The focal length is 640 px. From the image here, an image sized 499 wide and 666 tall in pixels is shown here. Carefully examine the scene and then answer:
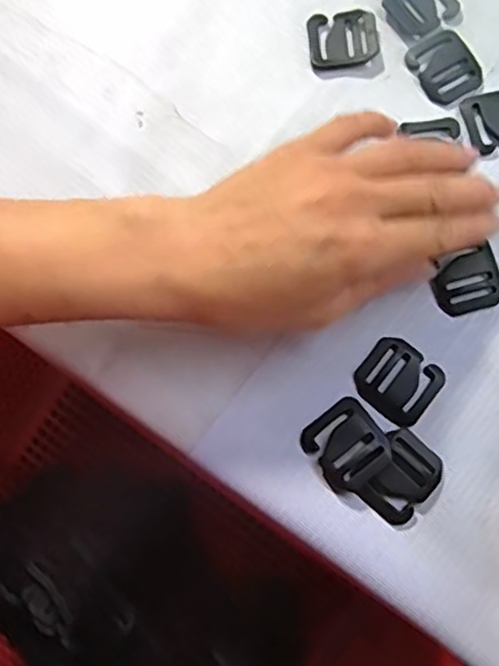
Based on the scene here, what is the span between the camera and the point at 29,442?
0.445 metres

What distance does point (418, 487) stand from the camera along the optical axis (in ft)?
0.925

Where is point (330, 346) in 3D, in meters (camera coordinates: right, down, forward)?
(0.038, 0.006, 0.296)

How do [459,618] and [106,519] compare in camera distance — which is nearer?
[459,618]

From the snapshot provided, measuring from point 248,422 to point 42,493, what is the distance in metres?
0.204

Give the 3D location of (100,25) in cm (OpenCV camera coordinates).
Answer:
(-7.7, -15.9, 32.7)

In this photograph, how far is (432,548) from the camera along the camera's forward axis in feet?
0.923

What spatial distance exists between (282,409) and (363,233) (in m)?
0.093

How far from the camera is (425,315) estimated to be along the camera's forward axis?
0.297 metres

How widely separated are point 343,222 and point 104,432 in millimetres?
260

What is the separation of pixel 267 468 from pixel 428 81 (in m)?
0.204

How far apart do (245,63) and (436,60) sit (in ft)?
0.319

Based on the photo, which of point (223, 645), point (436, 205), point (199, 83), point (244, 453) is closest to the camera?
point (436, 205)

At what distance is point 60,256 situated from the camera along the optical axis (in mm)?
244

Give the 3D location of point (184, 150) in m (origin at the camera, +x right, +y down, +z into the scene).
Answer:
(-0.032, -0.091, 0.319)

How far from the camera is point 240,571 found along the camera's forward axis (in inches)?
16.91

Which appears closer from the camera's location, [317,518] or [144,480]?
[317,518]

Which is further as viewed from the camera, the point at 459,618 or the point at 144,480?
the point at 144,480

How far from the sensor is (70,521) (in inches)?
17.00

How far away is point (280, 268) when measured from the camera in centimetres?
24.3

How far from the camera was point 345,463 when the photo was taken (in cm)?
28.2

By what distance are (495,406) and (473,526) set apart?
0.053m

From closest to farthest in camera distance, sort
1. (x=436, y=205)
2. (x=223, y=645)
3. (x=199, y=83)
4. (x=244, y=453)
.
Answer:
(x=436, y=205), (x=244, y=453), (x=199, y=83), (x=223, y=645)
